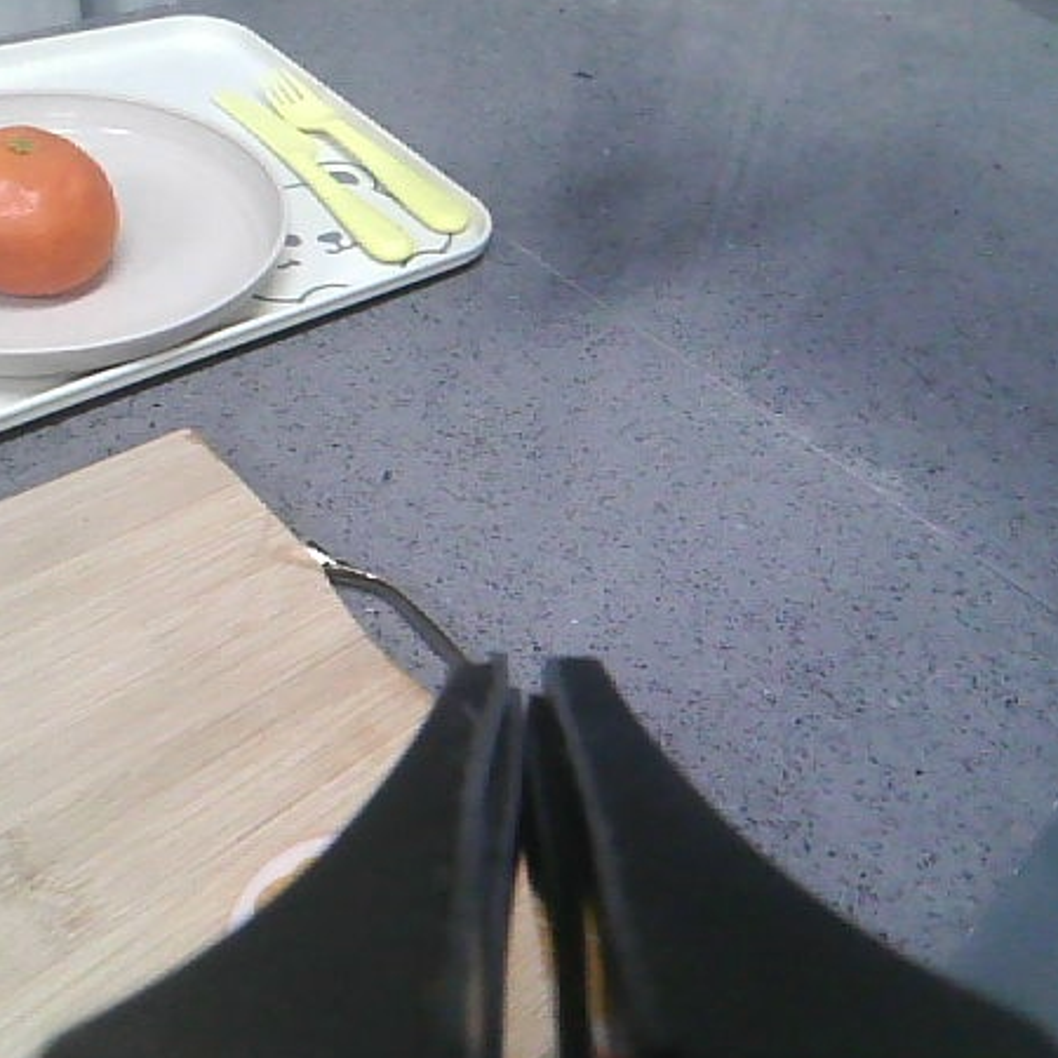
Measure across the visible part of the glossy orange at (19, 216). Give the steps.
Actual span: about 6.6 cm
Opposite edges: (19, 125), (19, 295)
Span in pixels = 295 - 125 = 170 px
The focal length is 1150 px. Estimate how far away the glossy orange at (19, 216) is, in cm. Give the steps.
Distance = focal length * actual span / span in pixels = 1150 * 6.6 / 170 = 44.6 cm
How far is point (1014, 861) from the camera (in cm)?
35.2
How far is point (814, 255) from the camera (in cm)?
59.6
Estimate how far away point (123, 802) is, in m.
0.310
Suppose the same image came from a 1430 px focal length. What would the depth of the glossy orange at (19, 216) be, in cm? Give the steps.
Distance = focal length * actual span / span in pixels = 1430 * 6.6 / 170 = 55.5 cm
